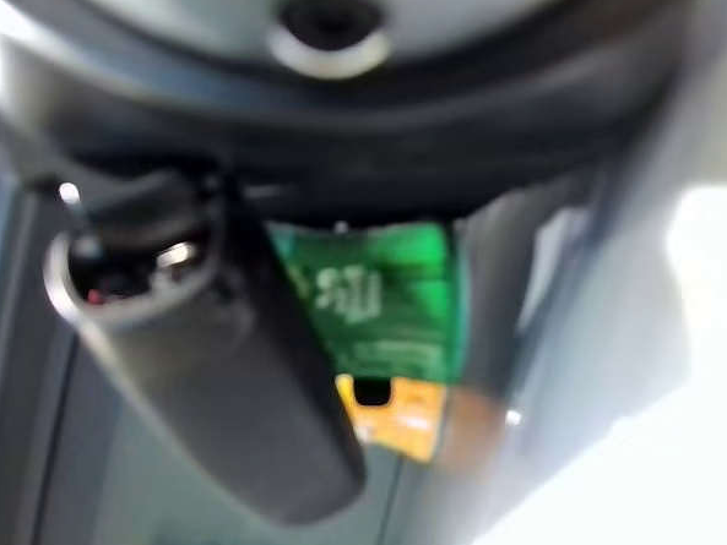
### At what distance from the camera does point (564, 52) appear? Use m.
About 0.047 meters from the camera.

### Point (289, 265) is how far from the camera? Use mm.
82 millimeters from the camera.

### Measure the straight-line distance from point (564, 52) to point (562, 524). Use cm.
7.2 centimeters or so.

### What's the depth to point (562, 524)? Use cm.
Depth: 6.1 centimeters.

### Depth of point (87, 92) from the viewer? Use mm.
Close to 47 millimeters.

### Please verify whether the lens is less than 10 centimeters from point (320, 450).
Yes.

